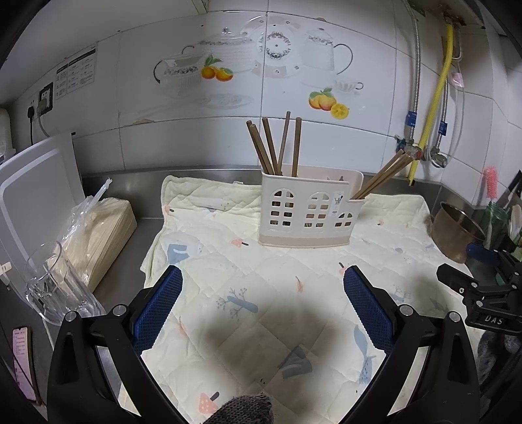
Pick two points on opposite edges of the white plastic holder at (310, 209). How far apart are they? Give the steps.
Real span ≈ 15.5 cm
Edge pixels: (309, 247), (314, 166)
Span in pixels = √((314 - 309)² + (247 - 166)²) = 81 px
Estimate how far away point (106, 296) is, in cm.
23.9
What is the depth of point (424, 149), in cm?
43.7
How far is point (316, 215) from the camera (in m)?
0.346
